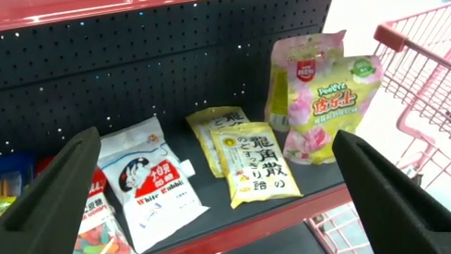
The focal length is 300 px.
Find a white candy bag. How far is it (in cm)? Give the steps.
Position in the image: (137, 161)
Opposite edges: (117, 198), (179, 162)
Apparent size = √((179 − 117)² + (198 − 162)²) = 72 px
Physical size ≈ 12.5 cm
Distance from the camera = focal length × physical size / apparent size = 300 × 12.5 / 72 = 52.1 cm
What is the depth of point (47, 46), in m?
0.492
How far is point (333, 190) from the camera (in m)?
0.569
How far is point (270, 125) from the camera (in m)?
0.650
